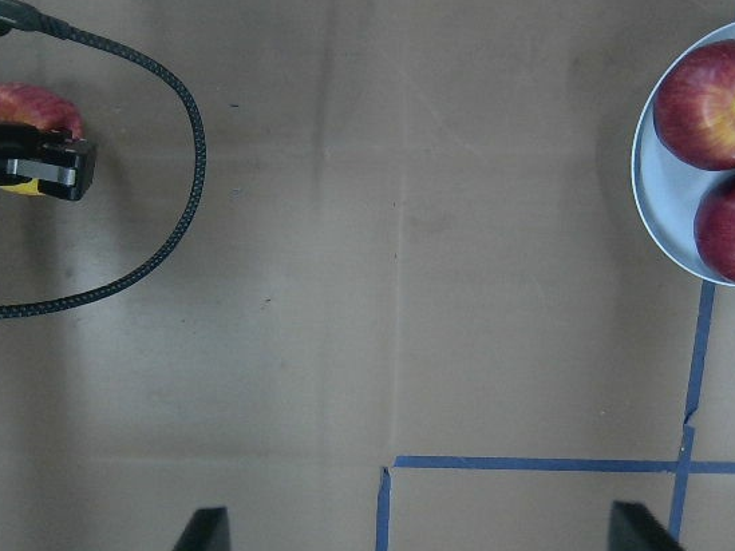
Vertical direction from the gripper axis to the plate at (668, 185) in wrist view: Up
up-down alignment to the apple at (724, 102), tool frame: 154 millimetres up
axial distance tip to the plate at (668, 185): 288 millimetres
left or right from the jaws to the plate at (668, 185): Right
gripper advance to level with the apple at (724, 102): 221 millimetres
